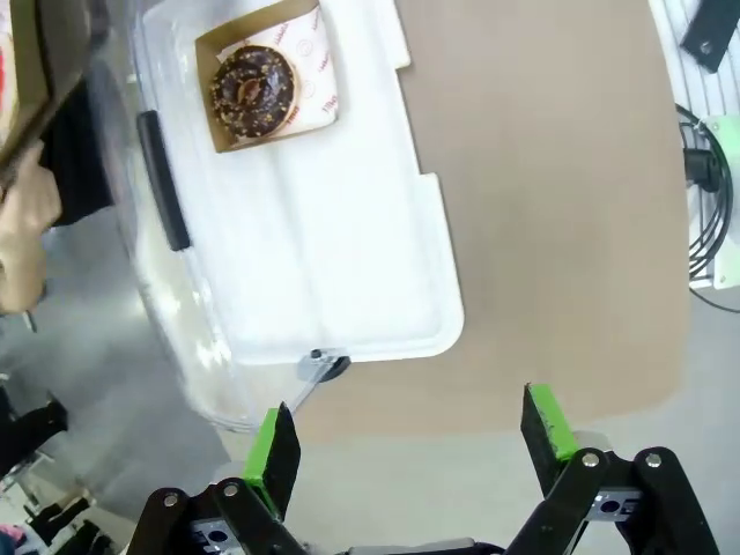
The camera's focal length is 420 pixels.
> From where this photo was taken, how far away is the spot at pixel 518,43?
31.7 cm
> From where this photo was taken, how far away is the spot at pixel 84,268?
185.9 cm
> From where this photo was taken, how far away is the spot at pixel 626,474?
8.6 cm
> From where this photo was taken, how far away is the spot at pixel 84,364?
220.7 cm
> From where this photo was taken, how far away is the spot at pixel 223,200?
44.7 cm
